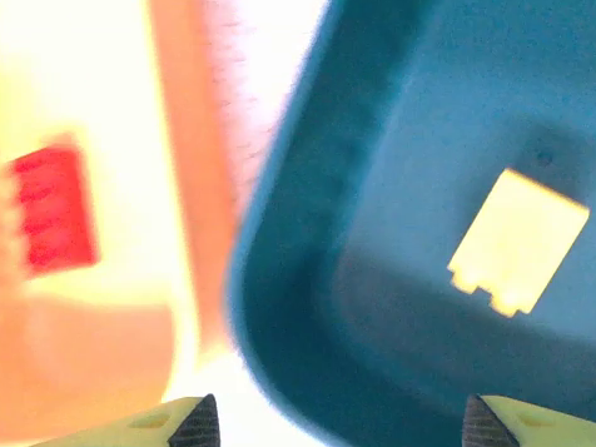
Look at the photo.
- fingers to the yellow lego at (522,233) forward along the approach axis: 8 centimetres.
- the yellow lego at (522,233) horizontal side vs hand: Right.
